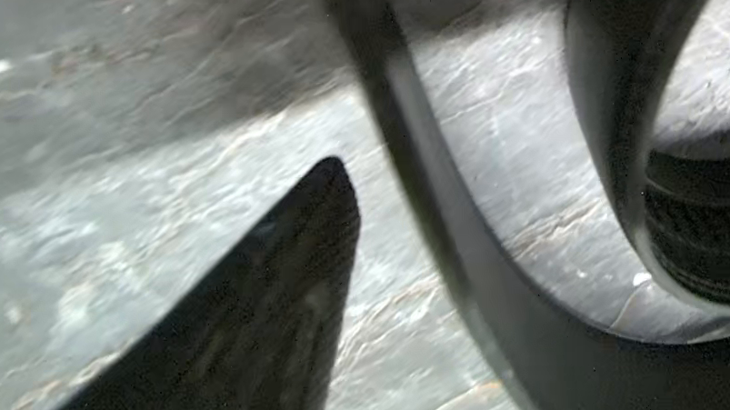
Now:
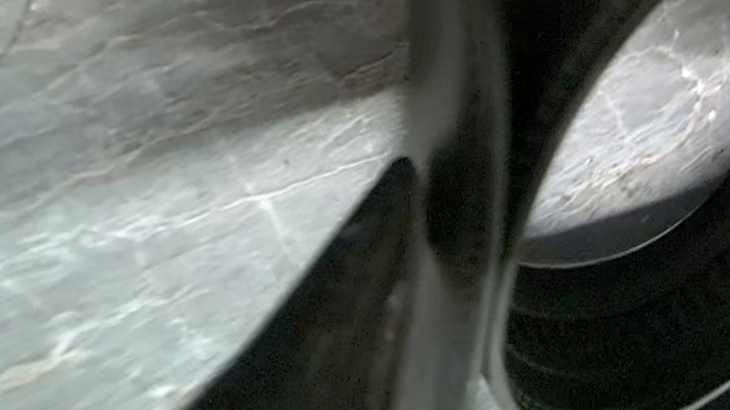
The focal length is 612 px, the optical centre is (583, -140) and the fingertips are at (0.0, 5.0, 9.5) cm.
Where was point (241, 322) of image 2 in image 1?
[409, 252]
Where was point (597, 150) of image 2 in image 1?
[714, 73]
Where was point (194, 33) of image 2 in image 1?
[299, 8]
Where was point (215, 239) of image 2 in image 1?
[367, 182]
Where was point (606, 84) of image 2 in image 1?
[710, 8]
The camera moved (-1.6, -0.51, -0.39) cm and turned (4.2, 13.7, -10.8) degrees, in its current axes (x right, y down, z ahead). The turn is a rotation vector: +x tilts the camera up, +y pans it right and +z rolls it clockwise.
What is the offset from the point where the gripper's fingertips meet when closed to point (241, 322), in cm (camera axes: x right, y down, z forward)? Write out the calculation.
In image 1: (409, 252)
Lens distortion: small
With the camera's turn undone = (409, 252) rotated by (-4.2, -13.7, 10.8) degrees = (128, 311)
Parallax in x = 128 − 241 = -113 px
Pixels from centre = 128 − 583 = -455 px
Depth = (focal length × move right − pixels from centre × move ahead) ÷ parallax = (612 × (-1.6) − (-455) × (-0.39)) ÷ (-113) = (-979.2 − 177.45) ÷ (-113) = -1156.65 ÷ (-113) = 10.2 cm
Right of the camera ≈ -5.7 cm
Down from the camera ≈ 7.2 cm
Offset = (right, down, depth) − fingertips = (-5.7, 7.2, 10.2) − (0.0, 5.0, 9.5) = (-5.7, 2.2, 0.7) cm
Between the fingers? no
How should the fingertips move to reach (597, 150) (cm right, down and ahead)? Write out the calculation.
In image 1: (714, 73)
Lens distortion: small
With the camera's turn undone = (714, 73) rotated by (-4.2, -13.7, 10.8) degrees = (521, 129)
Parallax in x = 521 − 597 = -76 px
Pixels from centre = 521 − 583 = -62 px
Depth = (focal length × move right − pixels from centre × move ahead) ÷ parallax = (612 × (-1.6) − (-62) × (-0.39)) ÷ (-76) = (-979.2 − 24.18) ÷ (-76) = -1003.38 ÷ (-76) = 13.2 cm
Right of the camera ≈ 0.3 cm
Down from the camera ≈ 5.9 cm
Offset = (right, down, depth) − fingertips = (0.3, 5.9, 13.2) − (0.0, 5.0, 9.5) = (0.3, 0.9, 3.7) cm
Between the fingers? no
